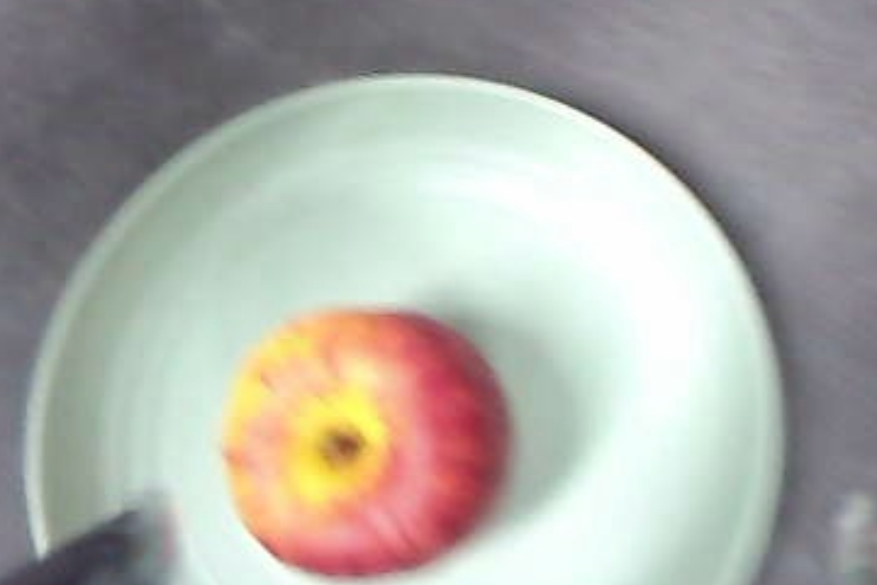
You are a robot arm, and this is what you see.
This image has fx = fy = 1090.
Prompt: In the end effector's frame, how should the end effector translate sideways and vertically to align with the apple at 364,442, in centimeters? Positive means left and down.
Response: (3.3, 4.4)

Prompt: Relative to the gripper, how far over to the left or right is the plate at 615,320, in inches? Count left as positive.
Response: -1.2

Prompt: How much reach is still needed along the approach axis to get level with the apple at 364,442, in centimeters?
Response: 10.5

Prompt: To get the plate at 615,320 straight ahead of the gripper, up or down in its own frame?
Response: down

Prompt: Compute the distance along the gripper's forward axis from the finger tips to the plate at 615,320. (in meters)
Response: 0.175

